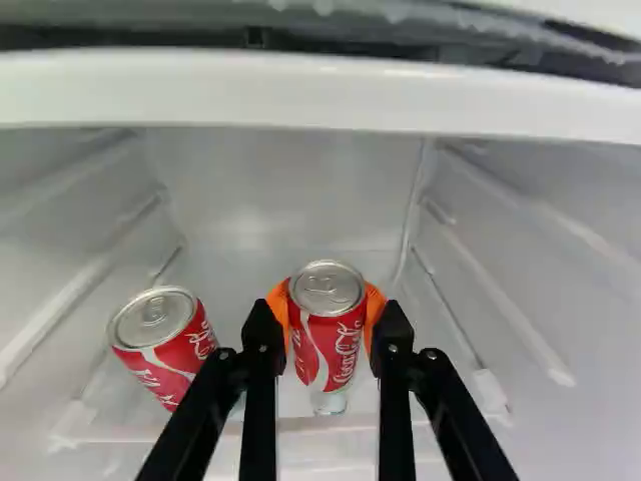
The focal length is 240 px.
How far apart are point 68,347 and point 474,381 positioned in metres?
0.377

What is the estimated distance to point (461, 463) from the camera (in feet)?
0.282

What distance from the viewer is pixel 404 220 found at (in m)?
0.411

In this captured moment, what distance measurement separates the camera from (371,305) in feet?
0.536

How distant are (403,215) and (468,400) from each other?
0.338m

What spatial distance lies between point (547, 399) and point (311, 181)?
1.159 ft

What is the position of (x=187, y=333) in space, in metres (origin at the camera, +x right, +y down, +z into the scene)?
(-0.100, 0.056, 0.163)

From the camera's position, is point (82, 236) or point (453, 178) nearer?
point (82, 236)

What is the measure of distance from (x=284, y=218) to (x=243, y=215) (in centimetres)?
6.6

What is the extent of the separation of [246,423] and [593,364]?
0.688 ft

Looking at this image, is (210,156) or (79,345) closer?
(79,345)

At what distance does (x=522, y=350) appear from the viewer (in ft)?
0.658

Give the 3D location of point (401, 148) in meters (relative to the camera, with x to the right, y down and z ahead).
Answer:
(0.103, -0.154, 0.354)

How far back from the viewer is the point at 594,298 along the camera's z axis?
0.148 metres

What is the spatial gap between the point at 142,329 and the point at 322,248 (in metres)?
0.300

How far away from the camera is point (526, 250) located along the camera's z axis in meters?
0.198

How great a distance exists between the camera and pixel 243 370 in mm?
116

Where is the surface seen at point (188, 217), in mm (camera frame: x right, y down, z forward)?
(-226, -54, 372)

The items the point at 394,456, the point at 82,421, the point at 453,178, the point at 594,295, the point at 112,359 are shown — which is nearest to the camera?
the point at 394,456

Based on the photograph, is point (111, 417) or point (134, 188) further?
point (134, 188)

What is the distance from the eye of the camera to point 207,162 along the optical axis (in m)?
0.338

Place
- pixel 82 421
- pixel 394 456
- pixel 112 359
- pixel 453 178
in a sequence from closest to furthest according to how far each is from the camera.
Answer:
pixel 394 456 → pixel 82 421 → pixel 112 359 → pixel 453 178

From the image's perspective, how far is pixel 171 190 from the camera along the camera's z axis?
344mm
